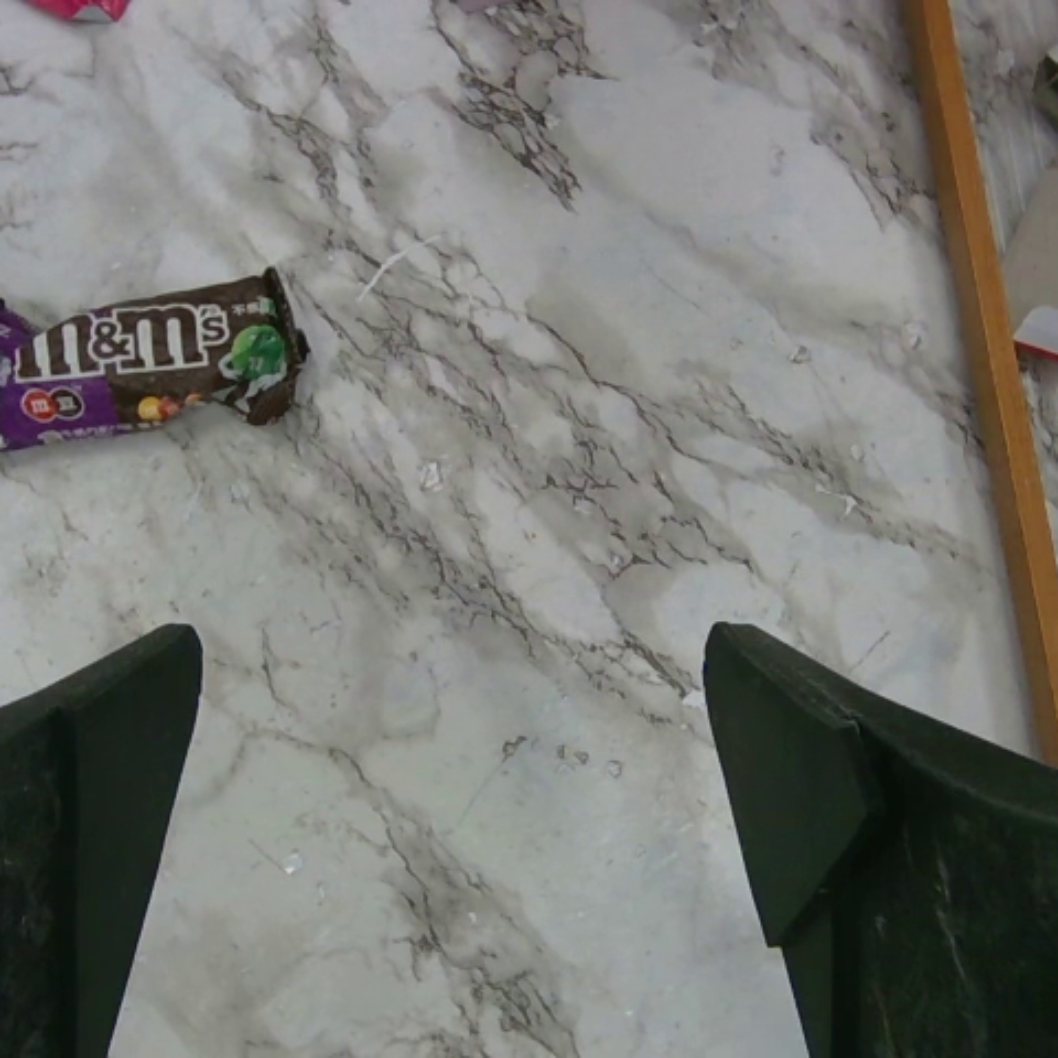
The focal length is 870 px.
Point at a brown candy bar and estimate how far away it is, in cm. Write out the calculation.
Position in the image: (113, 358)
Endpoints: (113, 305), (129, 430)
Size in the image = √((129 - 113)² + (430 - 305)²) = 126 px
Physical size ≈ 4.2 cm
Distance from the camera = focal length × physical size / size in the image = 870 × 4.2 / 126 = 29.0 cm
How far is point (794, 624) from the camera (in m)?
0.308
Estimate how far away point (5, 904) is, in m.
0.087
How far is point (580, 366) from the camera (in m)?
0.321
